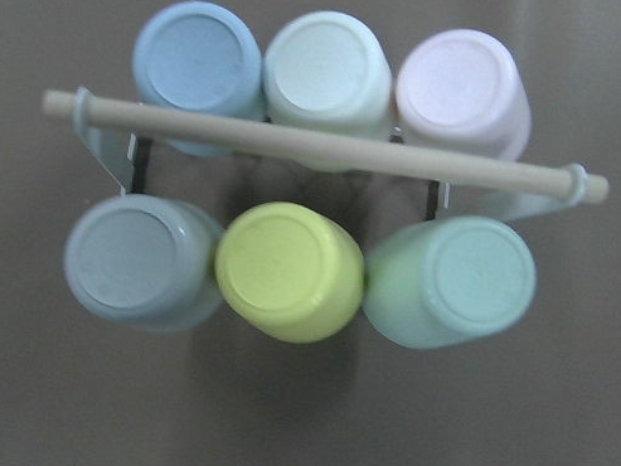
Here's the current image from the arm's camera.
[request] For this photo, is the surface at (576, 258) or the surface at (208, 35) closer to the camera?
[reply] surface at (208, 35)
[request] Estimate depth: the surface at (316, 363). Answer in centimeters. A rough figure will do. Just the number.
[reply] 42
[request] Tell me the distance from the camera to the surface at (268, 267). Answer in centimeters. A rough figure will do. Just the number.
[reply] 28
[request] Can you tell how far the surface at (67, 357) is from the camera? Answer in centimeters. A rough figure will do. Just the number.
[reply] 39
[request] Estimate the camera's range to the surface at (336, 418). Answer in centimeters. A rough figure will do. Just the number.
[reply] 41
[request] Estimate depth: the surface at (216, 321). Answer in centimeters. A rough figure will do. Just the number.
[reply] 41
